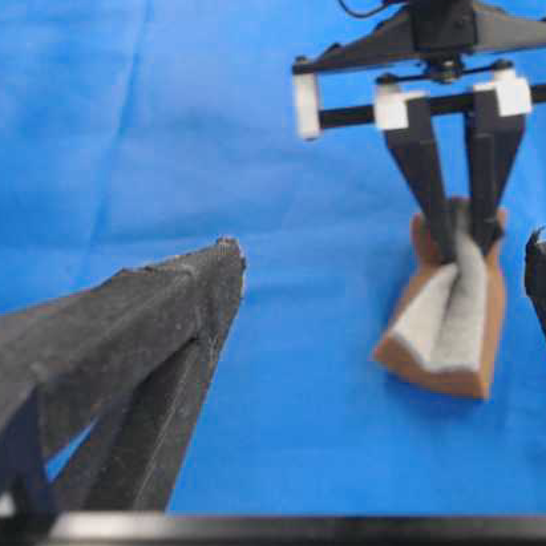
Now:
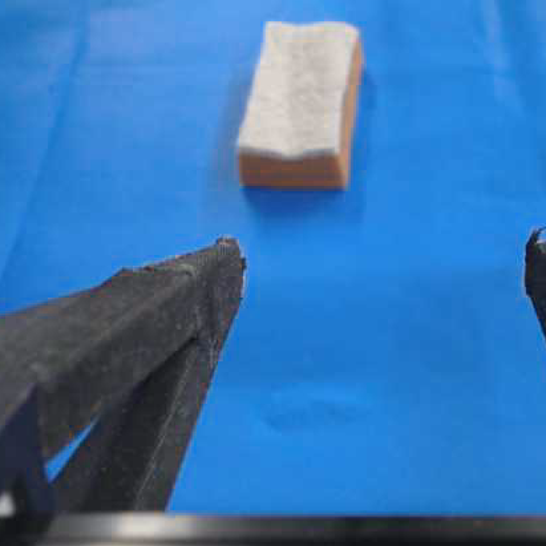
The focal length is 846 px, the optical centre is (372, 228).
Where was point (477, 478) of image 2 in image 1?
out of view
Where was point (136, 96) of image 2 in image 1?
hidden
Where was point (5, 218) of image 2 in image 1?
hidden
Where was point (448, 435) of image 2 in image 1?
out of view
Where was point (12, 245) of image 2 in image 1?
hidden
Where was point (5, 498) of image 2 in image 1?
on the gripper
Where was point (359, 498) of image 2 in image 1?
out of view
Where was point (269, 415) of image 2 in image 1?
out of view
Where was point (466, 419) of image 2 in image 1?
out of view
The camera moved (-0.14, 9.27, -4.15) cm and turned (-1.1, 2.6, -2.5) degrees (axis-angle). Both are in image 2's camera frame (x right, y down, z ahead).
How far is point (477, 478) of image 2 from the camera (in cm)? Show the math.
In image 1: out of view, so can't triangulate
Depth by eye ≈ 35.7 cm
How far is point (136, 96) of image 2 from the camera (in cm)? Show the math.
In image 1: hidden, so can't triangulate
Depth by eye ≈ 51.1 cm
